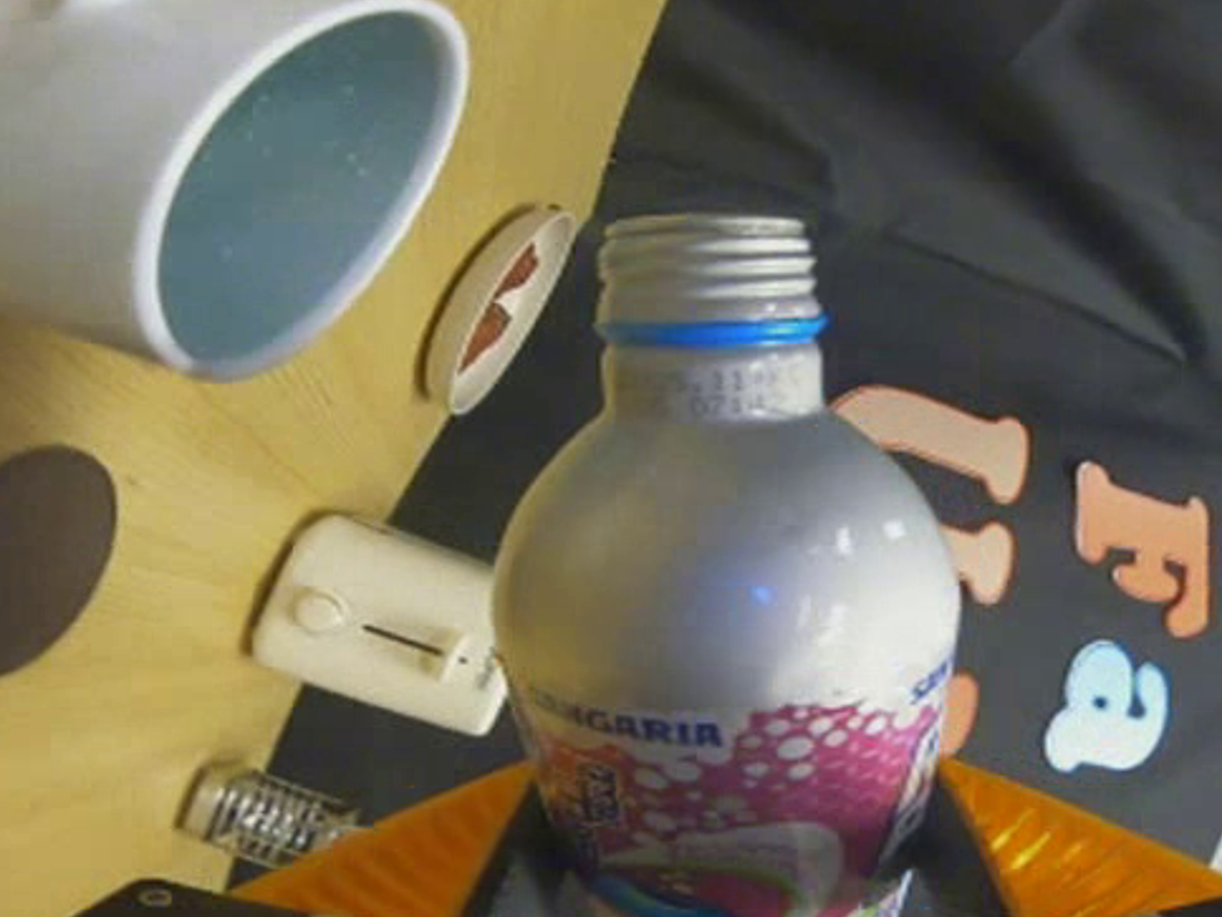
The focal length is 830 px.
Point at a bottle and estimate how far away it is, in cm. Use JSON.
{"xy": [725, 574], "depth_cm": 9.1}
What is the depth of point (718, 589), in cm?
9.1
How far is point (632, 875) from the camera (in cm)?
10.9
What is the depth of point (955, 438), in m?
0.98
